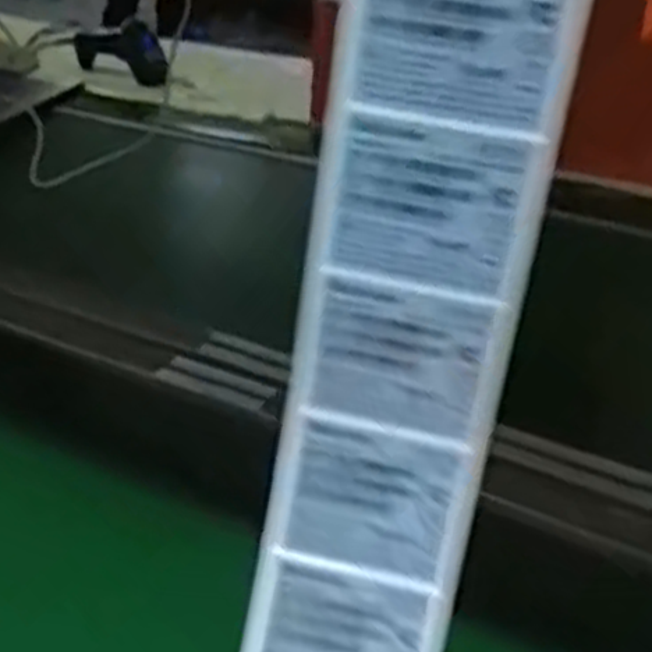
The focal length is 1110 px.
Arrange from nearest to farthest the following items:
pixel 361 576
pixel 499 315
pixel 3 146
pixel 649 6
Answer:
pixel 499 315 < pixel 361 576 < pixel 649 6 < pixel 3 146

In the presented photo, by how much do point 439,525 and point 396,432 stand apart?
0.03 meters

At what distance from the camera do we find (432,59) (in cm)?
22.5

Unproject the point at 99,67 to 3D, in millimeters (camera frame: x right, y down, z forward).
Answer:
(-371, -424, 1813)

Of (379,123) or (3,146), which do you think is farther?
(3,146)

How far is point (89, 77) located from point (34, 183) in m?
0.43

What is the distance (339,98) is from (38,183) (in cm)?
132.1

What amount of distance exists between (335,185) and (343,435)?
62 millimetres

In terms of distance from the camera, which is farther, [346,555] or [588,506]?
[588,506]

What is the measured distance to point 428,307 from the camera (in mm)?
246

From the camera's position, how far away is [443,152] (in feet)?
0.76

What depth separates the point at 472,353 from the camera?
0.25 metres

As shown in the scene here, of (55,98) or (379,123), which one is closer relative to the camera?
(379,123)

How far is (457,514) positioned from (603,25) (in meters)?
1.07

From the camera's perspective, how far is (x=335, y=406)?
0.864ft

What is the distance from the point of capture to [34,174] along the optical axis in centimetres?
148.8

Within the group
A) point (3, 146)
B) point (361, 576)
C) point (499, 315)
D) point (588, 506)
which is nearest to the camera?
point (499, 315)

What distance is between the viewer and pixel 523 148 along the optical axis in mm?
228

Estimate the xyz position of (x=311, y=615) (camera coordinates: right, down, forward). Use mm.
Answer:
(-4, 71, 272)

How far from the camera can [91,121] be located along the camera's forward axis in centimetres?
160.3

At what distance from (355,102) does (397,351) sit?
0.06 meters

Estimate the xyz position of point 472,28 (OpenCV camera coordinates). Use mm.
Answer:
(28, -57, 218)

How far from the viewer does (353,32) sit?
22.5 cm
